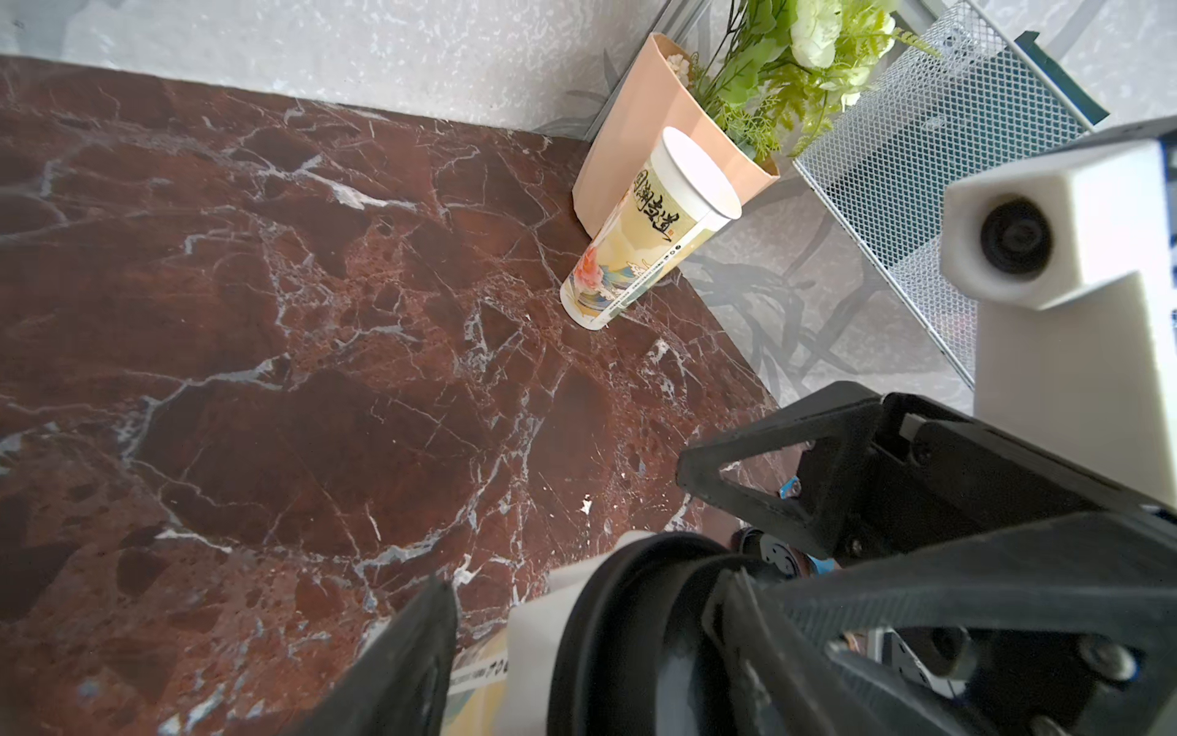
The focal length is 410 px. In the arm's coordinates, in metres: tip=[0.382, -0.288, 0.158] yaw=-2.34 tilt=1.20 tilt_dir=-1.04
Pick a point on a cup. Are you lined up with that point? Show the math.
Cup: pixel (680, 200)
Spot straight below the gripper: (586, 600)
Error right in the image ≈ 0.103 m
Error up in the image ≈ 0.269 m
Image right, in the arm's axes = (cos(yaw), sin(yaw)) = (cos(-2.34), sin(-2.34)) = (-0.696, -0.718)
Image up, in the arm's axes = (-sin(yaw), cos(yaw)) = (0.718, -0.696)
Move = error right × image right + error up × image up = 0.103 × (-0.696, -0.718) + 0.269 × (0.718, -0.696) = (0.121, -0.261) m
Goal = tip + move = (0.382, -0.288) + (0.121, -0.261) = (0.503, -0.549) m
Distance to move = √(0.121² + (-0.261)²) = 0.288 m
Lined up (within 0.02 m)? 0.288 ≥ 0.02, so no
